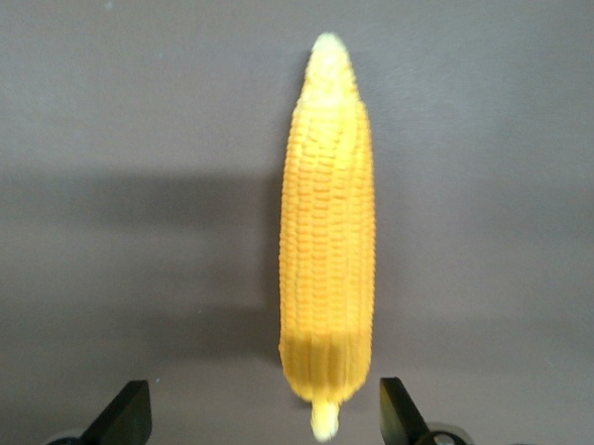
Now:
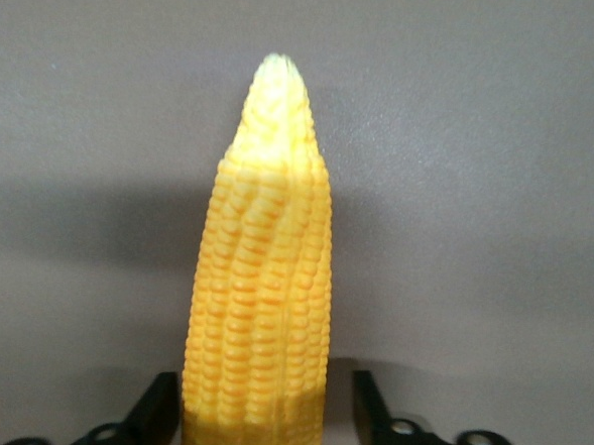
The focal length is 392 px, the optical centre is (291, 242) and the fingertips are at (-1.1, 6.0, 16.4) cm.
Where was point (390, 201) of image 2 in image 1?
[408, 130]
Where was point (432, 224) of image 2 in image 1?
[439, 145]
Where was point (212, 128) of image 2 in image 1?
[277, 92]
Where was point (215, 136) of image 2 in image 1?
[280, 98]
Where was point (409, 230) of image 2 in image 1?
[424, 151]
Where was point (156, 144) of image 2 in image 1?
[238, 107]
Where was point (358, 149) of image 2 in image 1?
[383, 95]
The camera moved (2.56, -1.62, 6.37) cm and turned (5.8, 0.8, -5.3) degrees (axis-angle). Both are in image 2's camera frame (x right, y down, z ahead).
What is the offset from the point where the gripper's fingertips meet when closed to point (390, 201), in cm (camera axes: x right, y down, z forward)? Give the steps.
Match in image 1: (408, 130)
Lens distortion: small
Corrected for the turn = (408, 130) rotated by (-5.8, -0.8, 5.3) degrees = (407, 183)
Disparity in y = 183 - 201 = -18 px
Pixels from centre = 183 - 242 = -59 px
Depth = (focal length * move down - pixels from centre * move ahead) / disparity = (392 * (-1.62) - (-59) * 6.37) / (-18) = (-635.04 - (-375.83)) / (-18) = -259.21 / (-18) = 14.4 cm
Right of the camera = (x - centre x) * depth / focal length = (390 - 291) * 14.4 / 392 = 3.6 cm
Down from the camera = (y - centre y) * depth / focal length = (201 - 242) * 14.4 / 392 = -1.5 cm
From the fingertips = (right, down, depth) - fingertips = (3.6, -1.5, 14.4) - (-1.1, 6.0, 16.4) = (4.7, -7.5, -2.0) cm
Between the fingers? no
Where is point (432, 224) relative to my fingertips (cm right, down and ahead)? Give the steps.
Match in image 1: (439, 145)
Lens distortion: small
Corrected for the turn = (439, 145) rotated by (-5.8, -0.8, 5.3) degrees = (437, 200)
Disparity in y = 200 - 224 = -24 px
Pixels from centre = 200 - 242 = -42 px
Depth = (focal length * move down - pixels from centre * move ahead) / disparity = (392 * (-1.62) - (-42) * 6.37) / (-24) = (-635.04 - (-267.54)) / (-24) = -367.5 / (-24) = 15.3 cm
Right of the camera = (x - centre x) * depth / focal length = (432 - 291) * 15.3 / 392 = 5.5 cm
Down from the camera = (y - centre y) * depth / focal length = (224 - 242) * 15.3 / 392 = -0.7 cm
From the fingertips = (right, down, depth) - fingertips = (5.5, -0.7, 15.3) - (-1.1, 6.0, 16.4) = (6.6, -6.7, -1.1) cm
Between the fingers? no
